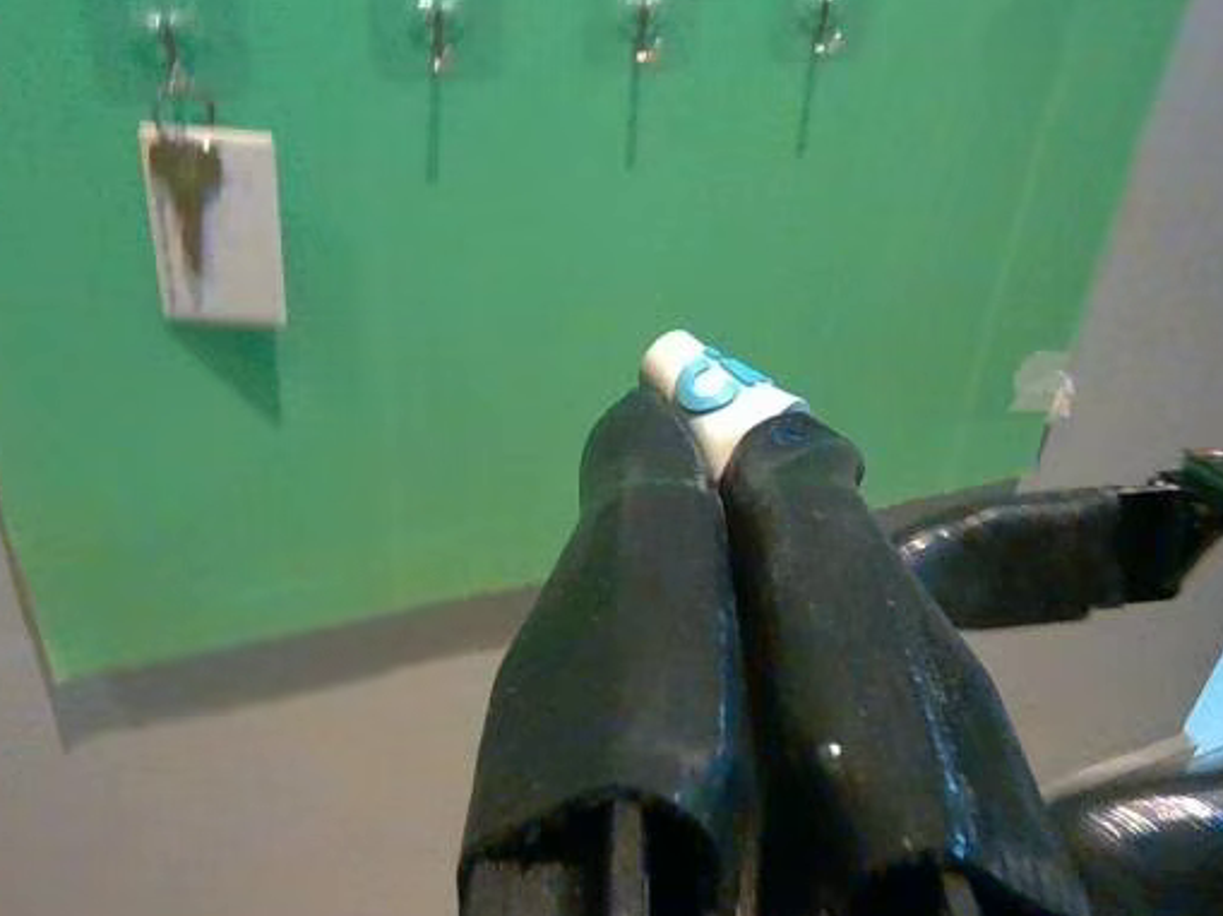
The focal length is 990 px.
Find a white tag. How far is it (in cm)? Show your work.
Position in the image: (212, 224)
Endpoints: (149, 229), (279, 221)
Span in the image = sqrt((279 - 149)**2 + (229 - 221)**2) = 130 px
True span ~ 4.8 cm
Depth = focal length * true span / span in the image = 990 * 4.8 / 130 = 36.6 cm
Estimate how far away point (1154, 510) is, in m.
0.198
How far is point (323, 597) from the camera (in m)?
0.497
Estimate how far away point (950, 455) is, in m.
0.660
